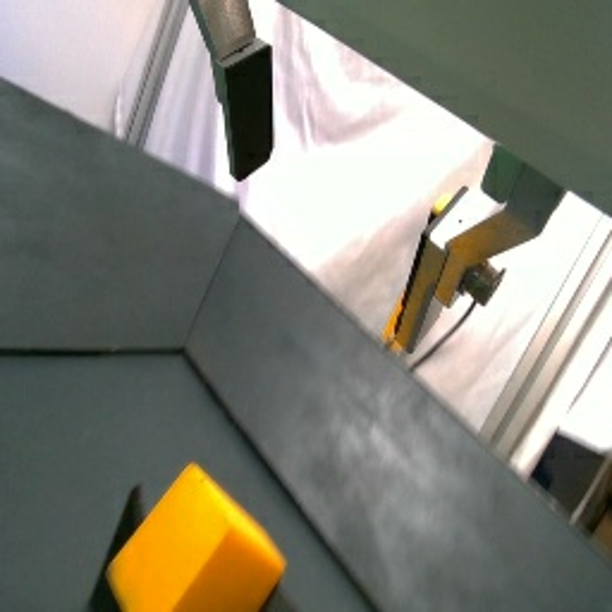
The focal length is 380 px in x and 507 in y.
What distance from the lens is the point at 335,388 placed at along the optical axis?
49.3cm

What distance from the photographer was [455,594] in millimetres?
379

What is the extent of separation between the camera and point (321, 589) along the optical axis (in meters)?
0.364

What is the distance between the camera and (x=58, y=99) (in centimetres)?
84.3

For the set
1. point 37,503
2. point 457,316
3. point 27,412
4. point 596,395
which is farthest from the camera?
point 457,316

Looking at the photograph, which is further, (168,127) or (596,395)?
(168,127)

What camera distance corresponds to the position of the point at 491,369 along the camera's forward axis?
0.541 meters

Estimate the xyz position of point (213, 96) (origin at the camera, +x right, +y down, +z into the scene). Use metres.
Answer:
(-0.193, -0.361, 0.846)

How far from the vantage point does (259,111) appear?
0.136 m

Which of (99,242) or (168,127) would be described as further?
(168,127)

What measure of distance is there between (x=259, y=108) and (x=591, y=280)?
0.509m

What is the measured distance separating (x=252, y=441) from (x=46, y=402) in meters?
0.220

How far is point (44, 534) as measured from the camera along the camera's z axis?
0.851 ft

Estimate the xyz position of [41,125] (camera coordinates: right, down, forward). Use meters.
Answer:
(-0.275, -0.147, 0.396)

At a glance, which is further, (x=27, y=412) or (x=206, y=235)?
(x=206, y=235)

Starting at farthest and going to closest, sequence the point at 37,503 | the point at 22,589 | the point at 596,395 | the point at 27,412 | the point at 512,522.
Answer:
1. the point at 596,395
2. the point at 512,522
3. the point at 27,412
4. the point at 37,503
5. the point at 22,589

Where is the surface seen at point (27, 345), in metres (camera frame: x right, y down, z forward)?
(-0.267, 0.027, 0.364)

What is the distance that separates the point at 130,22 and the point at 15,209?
697mm

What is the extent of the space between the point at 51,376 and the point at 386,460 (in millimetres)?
368

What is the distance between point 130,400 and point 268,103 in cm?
34.6

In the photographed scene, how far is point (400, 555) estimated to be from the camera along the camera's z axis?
0.396 m

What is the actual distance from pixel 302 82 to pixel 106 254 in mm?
494

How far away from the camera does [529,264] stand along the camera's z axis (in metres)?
0.527
